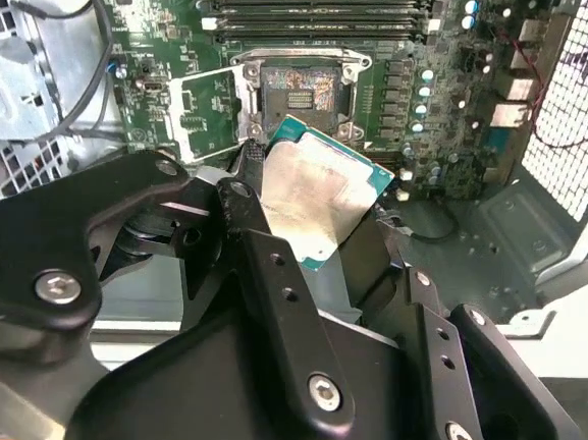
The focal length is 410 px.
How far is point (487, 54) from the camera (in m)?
0.278
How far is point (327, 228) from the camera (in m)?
0.151
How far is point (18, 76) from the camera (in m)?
0.224
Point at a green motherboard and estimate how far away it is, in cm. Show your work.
Pixel: (394, 65)
Opposite edges: (115, 86), (519, 86)
Apparent span = 519 − 115 = 404 px
Real span ≈ 29.1 cm
Depth = focal length × real span / apparent span = 410 × 29.1 / 404 = 29.5 cm
